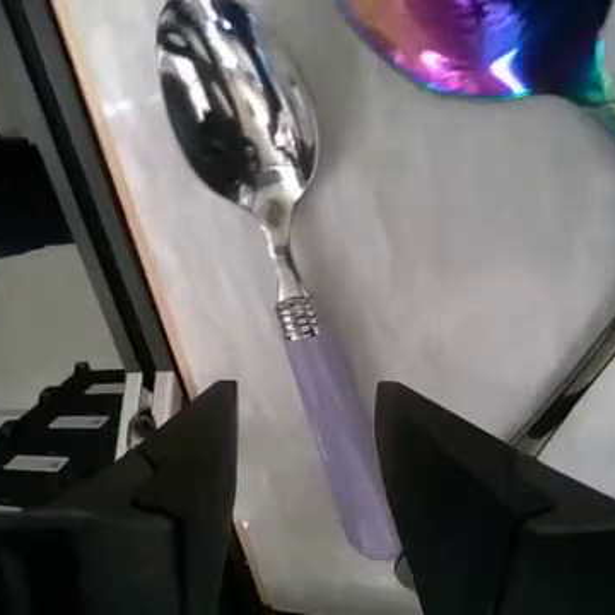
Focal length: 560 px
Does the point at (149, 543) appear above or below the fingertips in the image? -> The point at (149, 543) appears below the fingertips in the image.
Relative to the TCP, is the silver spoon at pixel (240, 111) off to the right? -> no
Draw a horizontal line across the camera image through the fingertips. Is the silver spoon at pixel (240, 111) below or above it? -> In the camera image, the silver spoon at pixel (240, 111) is above the fingertips.
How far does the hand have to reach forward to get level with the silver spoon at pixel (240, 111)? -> Measured along the approach axis, the fingertips are short of the silver spoon at pixel (240, 111) by 0.014 metres.
